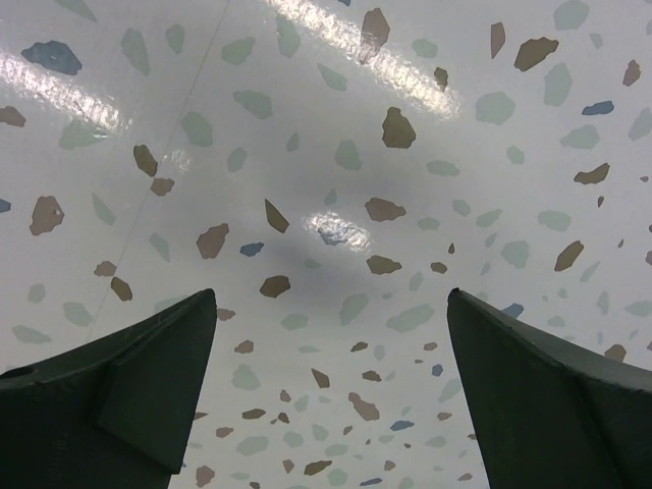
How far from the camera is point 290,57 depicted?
0.535ft

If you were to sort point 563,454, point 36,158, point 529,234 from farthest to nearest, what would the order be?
point 529,234
point 36,158
point 563,454

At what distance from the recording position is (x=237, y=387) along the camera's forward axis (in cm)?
23.3

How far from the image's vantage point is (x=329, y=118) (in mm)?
176

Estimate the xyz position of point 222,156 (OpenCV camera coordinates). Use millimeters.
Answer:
(-49, -41, 176)

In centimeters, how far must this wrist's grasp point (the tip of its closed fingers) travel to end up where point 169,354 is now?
6.1

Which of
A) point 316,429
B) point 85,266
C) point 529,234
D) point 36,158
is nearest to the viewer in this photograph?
point 36,158

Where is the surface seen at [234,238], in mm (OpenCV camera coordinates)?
(-48, -6, 193)

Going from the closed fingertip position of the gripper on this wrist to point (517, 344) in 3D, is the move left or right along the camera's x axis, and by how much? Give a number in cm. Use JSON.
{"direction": "right", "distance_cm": 4.4}

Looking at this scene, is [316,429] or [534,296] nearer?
[534,296]

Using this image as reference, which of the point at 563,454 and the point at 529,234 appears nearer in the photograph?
the point at 563,454

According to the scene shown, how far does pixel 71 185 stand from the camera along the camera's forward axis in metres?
0.172

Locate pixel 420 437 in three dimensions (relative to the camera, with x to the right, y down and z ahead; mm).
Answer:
(59, 129, 275)

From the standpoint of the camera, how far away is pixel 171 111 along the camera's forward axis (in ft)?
0.541

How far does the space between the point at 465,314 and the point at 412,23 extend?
0.120 meters

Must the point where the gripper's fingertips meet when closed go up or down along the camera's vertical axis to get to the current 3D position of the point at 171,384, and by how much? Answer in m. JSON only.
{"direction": "down", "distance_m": 0.019}

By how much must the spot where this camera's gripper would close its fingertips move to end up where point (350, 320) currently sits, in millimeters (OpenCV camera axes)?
(11, 21, 75)

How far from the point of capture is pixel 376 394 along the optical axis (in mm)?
252

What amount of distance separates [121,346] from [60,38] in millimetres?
129

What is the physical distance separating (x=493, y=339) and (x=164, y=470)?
0.307 feet

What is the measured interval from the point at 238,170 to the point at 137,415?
116 millimetres

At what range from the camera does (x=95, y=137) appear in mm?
165

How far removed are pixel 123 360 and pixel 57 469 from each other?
22 mm

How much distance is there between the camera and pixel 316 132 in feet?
0.582

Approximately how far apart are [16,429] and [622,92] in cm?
24.9

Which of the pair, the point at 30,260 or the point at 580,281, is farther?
the point at 580,281

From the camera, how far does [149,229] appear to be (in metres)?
0.185
